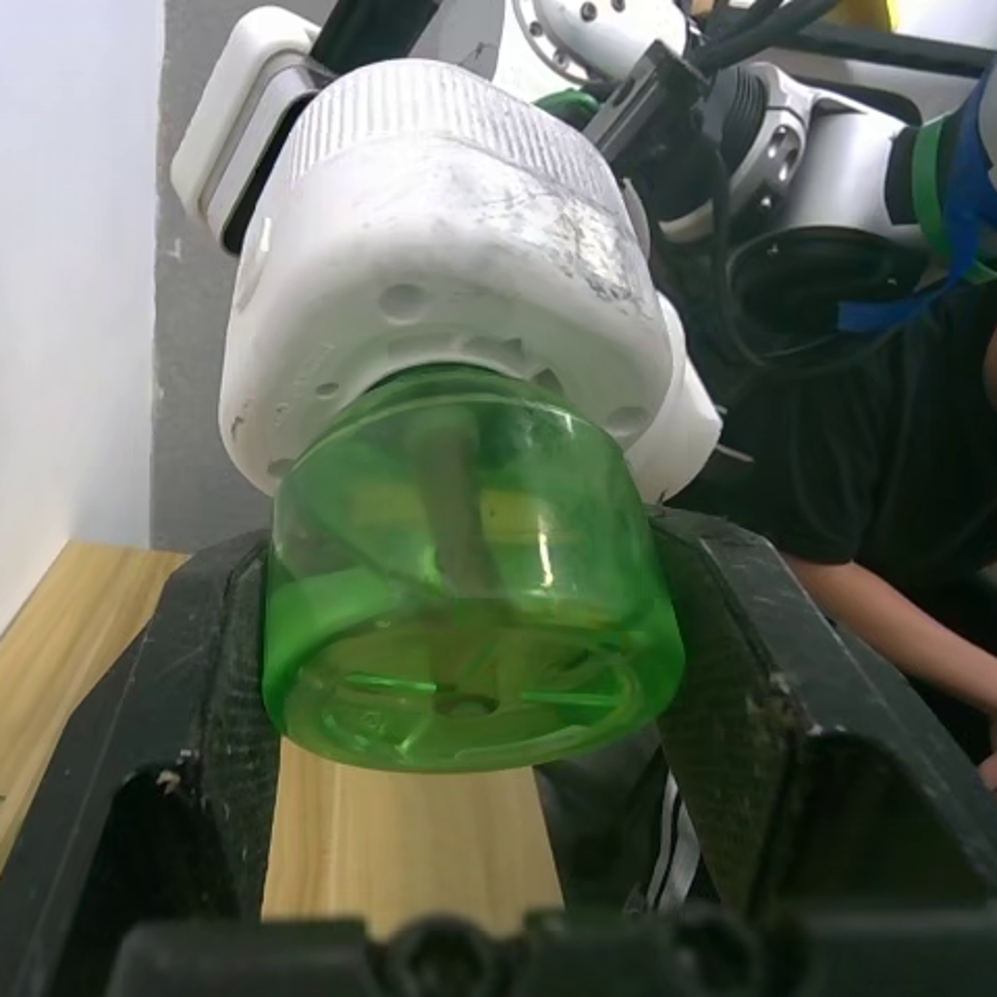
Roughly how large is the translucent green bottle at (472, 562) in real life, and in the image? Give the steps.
Physical size: about 4.6 cm
Endpoints: (472, 368), (472, 769)
Size in pixels = 769 - 368 = 401 px
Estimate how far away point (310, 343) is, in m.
0.093
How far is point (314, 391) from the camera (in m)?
0.099
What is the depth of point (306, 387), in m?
0.098
